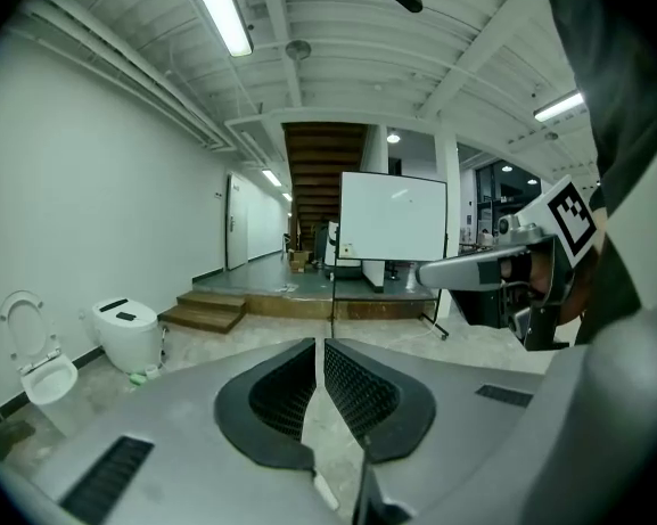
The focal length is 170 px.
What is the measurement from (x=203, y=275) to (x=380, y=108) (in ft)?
11.858

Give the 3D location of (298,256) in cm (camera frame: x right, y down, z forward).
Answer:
(-59.7, -11.4, 342.1)

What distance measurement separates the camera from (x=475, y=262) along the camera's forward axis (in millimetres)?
124

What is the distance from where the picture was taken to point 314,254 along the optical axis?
3.847 metres

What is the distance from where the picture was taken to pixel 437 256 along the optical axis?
1.705 metres

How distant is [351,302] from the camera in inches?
82.16

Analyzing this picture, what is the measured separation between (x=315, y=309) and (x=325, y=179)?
2327mm

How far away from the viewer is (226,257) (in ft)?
10.244

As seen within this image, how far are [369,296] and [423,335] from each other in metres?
0.783

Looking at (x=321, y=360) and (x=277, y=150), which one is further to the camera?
(x=277, y=150)

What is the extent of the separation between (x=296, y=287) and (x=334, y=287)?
2.753ft

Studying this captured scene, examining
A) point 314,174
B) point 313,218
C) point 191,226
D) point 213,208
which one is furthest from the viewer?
point 313,218

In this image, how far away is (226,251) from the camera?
3.101 meters

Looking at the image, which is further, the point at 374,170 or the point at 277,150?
the point at 277,150

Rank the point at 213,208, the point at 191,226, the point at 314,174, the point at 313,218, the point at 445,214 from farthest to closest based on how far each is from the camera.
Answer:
the point at 313,218, the point at 314,174, the point at 213,208, the point at 191,226, the point at 445,214

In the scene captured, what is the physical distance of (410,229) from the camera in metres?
1.658

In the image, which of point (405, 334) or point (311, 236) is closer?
point (405, 334)

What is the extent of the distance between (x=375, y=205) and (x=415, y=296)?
1.298 m

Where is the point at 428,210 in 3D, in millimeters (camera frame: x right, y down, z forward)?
(1055, -540, 1620)

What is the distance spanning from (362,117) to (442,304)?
8.747 feet

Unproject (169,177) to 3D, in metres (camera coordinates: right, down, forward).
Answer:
(-1.968, -1.045, 1.489)

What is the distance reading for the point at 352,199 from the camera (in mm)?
1610

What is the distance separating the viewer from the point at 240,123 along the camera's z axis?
1772 millimetres
